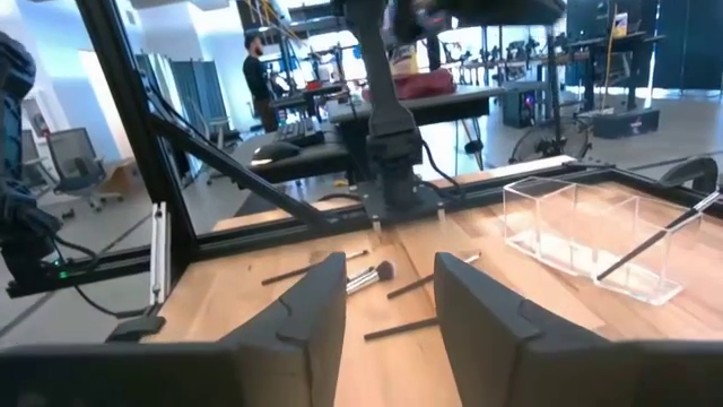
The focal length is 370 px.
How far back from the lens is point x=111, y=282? 581 millimetres
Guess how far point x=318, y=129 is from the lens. 1053 millimetres
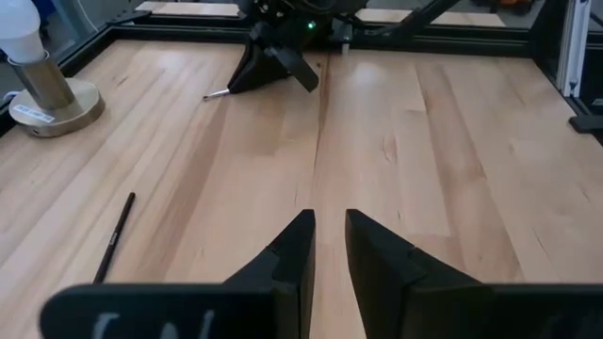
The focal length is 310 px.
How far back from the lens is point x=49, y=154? 348 millimetres
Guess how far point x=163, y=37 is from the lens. 537 millimetres
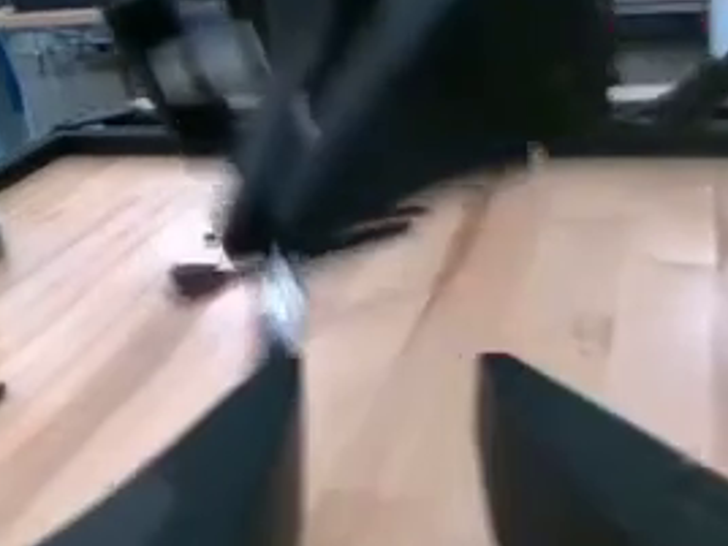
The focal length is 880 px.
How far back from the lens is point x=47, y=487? 343 millimetres
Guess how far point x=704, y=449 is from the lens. 334 millimetres
